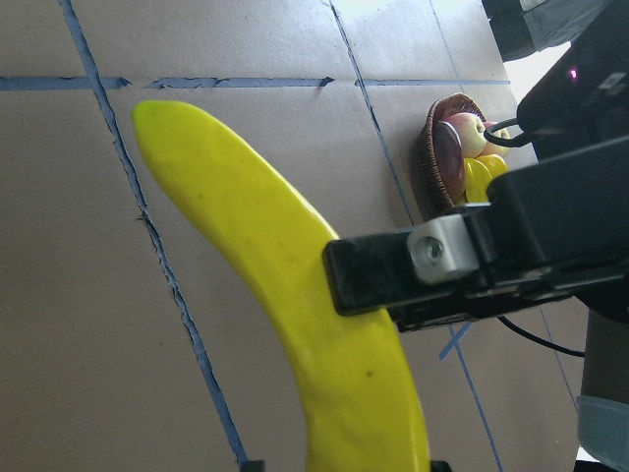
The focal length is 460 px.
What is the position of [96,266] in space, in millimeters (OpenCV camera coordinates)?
(-151, 20, 316)

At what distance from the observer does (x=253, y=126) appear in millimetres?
465

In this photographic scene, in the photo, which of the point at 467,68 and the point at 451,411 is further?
the point at 467,68

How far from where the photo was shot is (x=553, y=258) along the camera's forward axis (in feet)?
0.38

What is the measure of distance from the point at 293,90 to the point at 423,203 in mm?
277

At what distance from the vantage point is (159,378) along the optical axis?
329 millimetres

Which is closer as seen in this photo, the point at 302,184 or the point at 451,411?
the point at 302,184

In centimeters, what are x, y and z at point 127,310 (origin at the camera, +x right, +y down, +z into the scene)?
(-13.3, 5.1, 32.4)

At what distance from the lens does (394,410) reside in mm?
124

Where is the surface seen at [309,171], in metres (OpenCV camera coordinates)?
(-0.007, -0.075, 0.513)

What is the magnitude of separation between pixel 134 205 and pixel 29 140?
79 mm

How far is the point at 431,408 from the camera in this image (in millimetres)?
573

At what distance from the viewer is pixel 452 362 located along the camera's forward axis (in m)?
0.64

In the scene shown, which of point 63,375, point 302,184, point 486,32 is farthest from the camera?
point 486,32

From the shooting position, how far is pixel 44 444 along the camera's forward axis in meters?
0.27

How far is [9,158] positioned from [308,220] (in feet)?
0.80

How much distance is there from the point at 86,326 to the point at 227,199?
0.21 meters

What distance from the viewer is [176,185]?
0.15m

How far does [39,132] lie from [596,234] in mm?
332

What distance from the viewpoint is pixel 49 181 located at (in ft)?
1.01

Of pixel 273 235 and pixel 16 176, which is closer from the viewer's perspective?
pixel 273 235

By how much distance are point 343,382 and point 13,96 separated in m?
0.30

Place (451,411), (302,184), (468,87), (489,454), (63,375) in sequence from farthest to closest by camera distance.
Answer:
(468,87)
(489,454)
(451,411)
(302,184)
(63,375)
